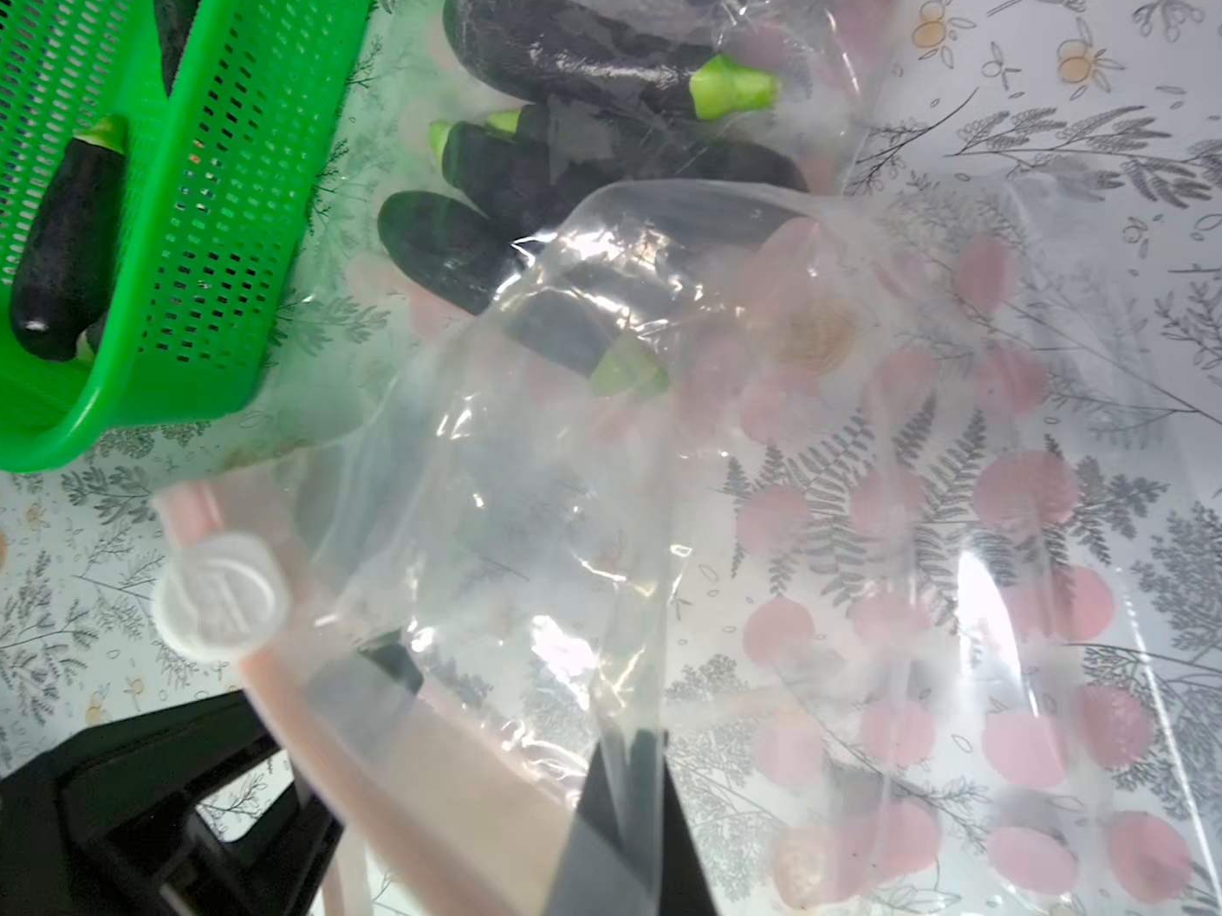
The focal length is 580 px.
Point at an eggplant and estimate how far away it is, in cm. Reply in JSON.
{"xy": [529, 38], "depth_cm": 26.1}
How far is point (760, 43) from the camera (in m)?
0.252
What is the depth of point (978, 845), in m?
0.216
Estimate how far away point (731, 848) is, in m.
0.242
